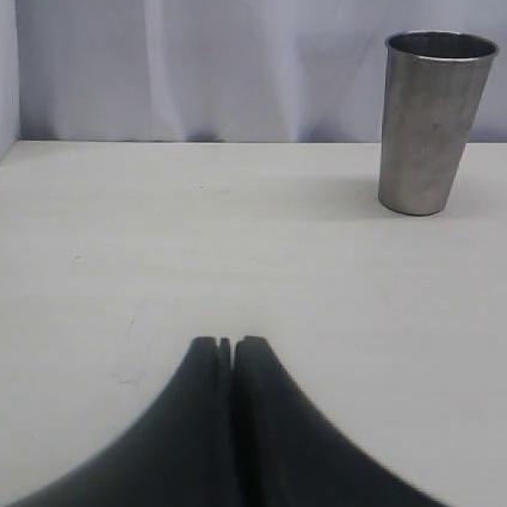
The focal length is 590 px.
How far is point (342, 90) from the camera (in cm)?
64.6
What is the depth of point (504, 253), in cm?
47.9
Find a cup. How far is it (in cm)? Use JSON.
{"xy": [437, 70], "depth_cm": 44.9}
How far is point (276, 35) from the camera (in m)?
0.610
